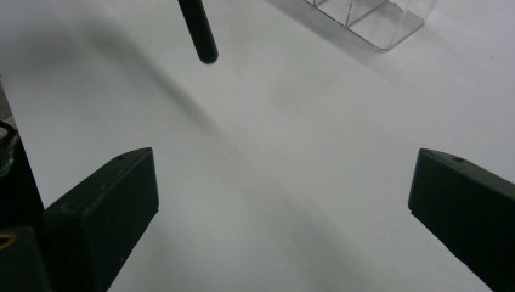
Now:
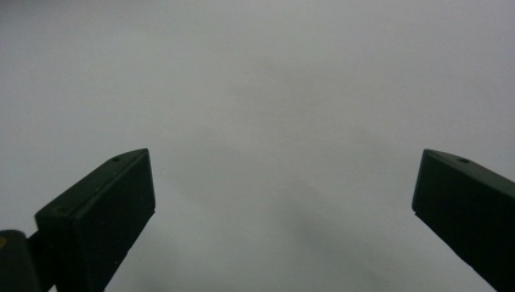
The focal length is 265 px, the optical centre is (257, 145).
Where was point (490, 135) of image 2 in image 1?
out of view
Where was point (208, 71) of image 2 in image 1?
[379, 229]
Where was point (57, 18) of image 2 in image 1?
[203, 88]
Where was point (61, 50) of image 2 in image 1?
[202, 133]
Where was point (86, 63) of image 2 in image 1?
[229, 163]
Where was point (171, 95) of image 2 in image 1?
[329, 251]
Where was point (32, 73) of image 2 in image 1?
[168, 156]
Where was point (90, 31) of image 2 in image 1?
[237, 116]
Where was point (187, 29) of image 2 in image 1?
[354, 153]
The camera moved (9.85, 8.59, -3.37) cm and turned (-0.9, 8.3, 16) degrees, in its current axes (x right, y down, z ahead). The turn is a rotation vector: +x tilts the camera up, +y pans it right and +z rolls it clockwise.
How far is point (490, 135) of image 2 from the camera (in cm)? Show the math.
Match in image 1: out of view, so can't triangulate
Estimated depth ~ 16.2 cm
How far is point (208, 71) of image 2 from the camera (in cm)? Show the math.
Match in image 1: (379, 229)
Lens distortion: small
With the camera's turn undone = (379, 229) rotated by (0.9, -8.3, -16) degrees = (351, 190)
Disparity in x = 351 - 208 = 143 px
Pixels from centre = 351 - 257 = 94 px
Depth = (focal length * move right - pixels from centre * move ahead) / disparity = (265 * 9.85 - 94 * (-3.37)) / 143 = (2610.25 - (-316.78)) / 143 = 2927.03 / 143 = 20.5 cm
